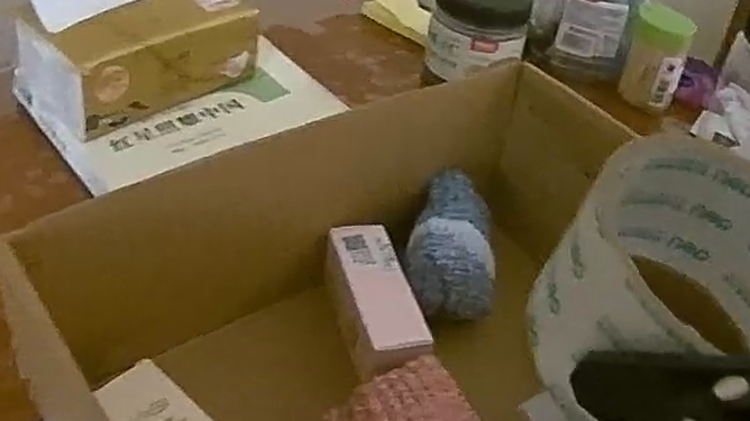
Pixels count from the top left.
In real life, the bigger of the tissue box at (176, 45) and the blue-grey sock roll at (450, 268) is the tissue box.
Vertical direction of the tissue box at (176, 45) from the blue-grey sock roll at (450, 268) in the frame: up
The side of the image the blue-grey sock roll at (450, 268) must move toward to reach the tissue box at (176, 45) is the left.
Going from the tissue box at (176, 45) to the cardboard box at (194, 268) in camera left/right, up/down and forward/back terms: 35 mm to the right, 140 mm down and 110 mm back.
